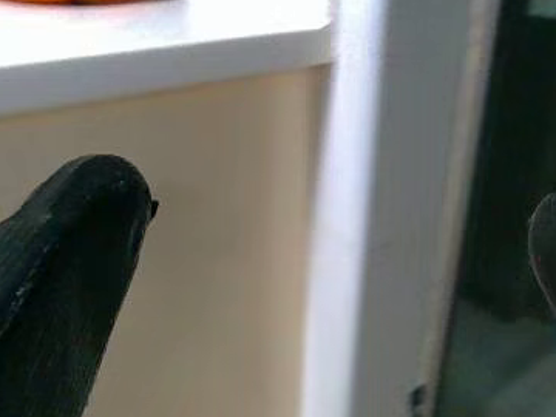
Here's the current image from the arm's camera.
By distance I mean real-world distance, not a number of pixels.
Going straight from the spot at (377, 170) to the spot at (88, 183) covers 23.6 in.
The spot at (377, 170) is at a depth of 26.2 in.
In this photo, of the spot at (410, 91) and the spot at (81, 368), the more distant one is the spot at (410, 91).
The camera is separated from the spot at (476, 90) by 27.7 in.
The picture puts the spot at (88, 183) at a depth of 3.2 in.
